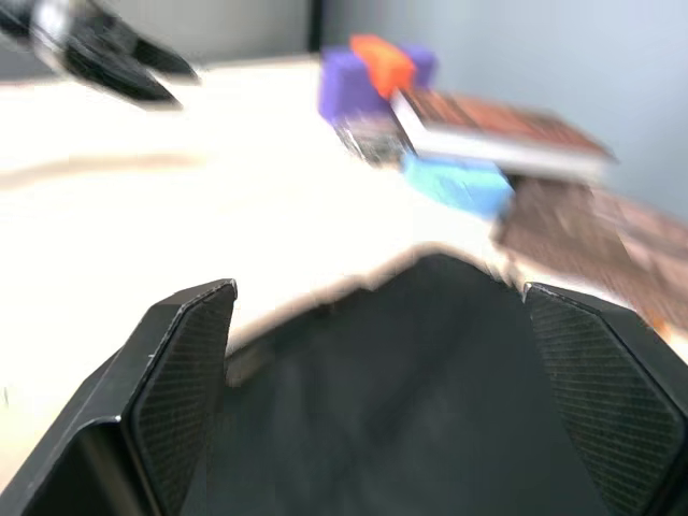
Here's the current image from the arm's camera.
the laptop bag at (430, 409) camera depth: 10.1 in
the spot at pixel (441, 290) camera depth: 13.6 in
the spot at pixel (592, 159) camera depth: 20.8 in
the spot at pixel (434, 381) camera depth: 10.7 in
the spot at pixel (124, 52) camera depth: 15.0 in
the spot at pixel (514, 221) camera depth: 17.8 in
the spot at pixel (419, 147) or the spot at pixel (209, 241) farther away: The spot at pixel (419, 147)
